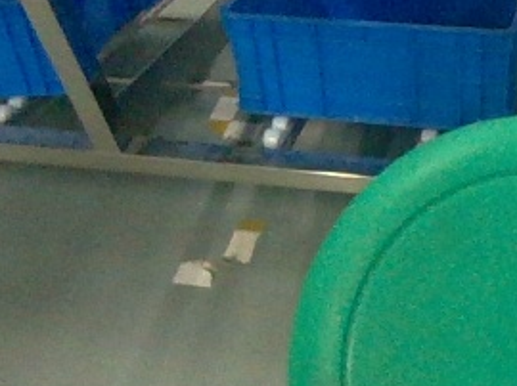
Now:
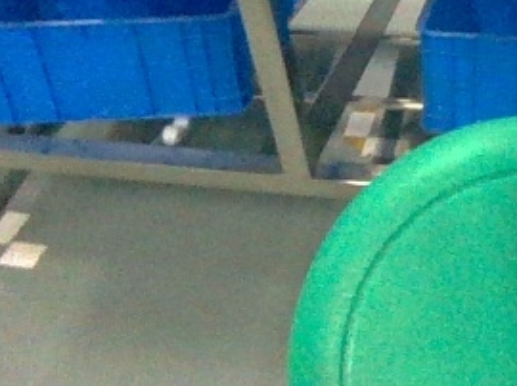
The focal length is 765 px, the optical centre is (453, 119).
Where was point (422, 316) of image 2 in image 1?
moved
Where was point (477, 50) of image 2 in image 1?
[277, 31]
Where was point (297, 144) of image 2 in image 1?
[101, 121]
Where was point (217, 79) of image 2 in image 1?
[44, 60]
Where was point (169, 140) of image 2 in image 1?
out of view
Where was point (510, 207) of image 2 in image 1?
moved
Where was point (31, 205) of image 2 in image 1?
out of view
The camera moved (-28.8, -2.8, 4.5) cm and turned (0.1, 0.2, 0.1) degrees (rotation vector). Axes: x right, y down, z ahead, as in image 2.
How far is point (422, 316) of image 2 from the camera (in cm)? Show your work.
Same point in image 1: it moved, so can't triangulate
Estimated depth ≈ 6.6 cm
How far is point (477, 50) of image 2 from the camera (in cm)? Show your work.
Same point in image 1: (277, 31)
Lens distortion: small
With the camera's turn undone = (277, 31) rotated by (-0.1, -0.2, -0.1) degrees = (274, 33)
Parallax in x = 274 - 477 = -203 px
Pixels from centre = 274 - 453 = -179 px
Depth = (focal length · move right - pixels from centre · move ahead) / parallax = (765 · (-28.8) - (-179) · 4.5) / (-203) = (-22032 - (-805.5)) / (-203) = -21226.5 / (-203) = 104.6 cm
